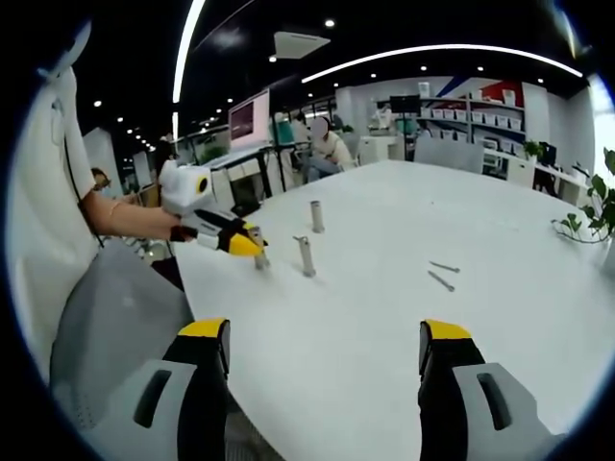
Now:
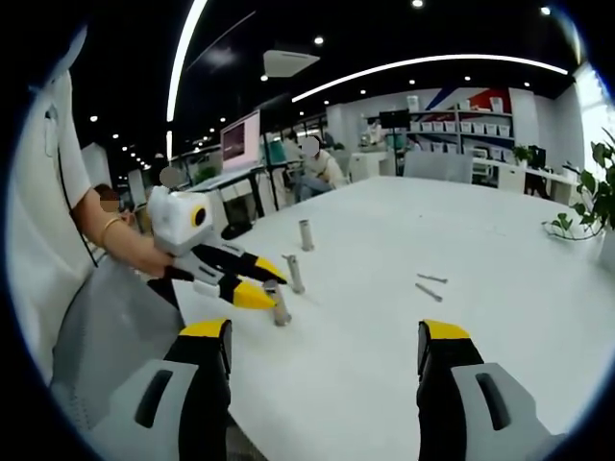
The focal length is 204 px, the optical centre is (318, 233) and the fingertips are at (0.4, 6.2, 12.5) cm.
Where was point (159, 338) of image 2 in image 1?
[164, 322]
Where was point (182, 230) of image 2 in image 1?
[188, 194]
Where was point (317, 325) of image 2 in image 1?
[326, 309]
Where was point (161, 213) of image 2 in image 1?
[171, 181]
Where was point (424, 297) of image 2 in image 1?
[435, 286]
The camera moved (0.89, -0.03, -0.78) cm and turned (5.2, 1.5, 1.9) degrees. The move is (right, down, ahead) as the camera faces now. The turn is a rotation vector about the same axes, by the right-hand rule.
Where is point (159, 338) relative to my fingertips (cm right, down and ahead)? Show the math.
Match in image 1: (164, 322)
Lens distortion: too large to triangulate
Depth by eye: about 20.2 cm
Right of the camera: about -23.5 cm
Down from the camera: about 15.5 cm
From the fingertips = (right, down, depth) - fingertips = (-23.5, 15.5, 20.2) - (0.4, 6.2, 12.5) = (-23.9, 9.3, 7.7) cm
If I closed now, would that point be between the fingertips? no
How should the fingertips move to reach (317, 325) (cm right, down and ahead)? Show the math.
Match in image 1: (326, 309)
Lens distortion: small
With the camera's turn undone = (326, 309) rotated by (-5.2, -1.5, -1.9) degrees = (324, 331)
Shift in x = 324 - 317 = 7 px, too small to triangulate
Depth by eye: about 24.4 cm
Right of the camera: about -0.1 cm
Down from the camera: about 11.7 cm
From the fingertips = (right, down, depth) - fingertips = (-0.1, 11.7, 24.4) - (0.4, 6.2, 12.5) = (-0.5, 5.5, 11.9) cm
If I closed now, would that point be between the fingertips? no
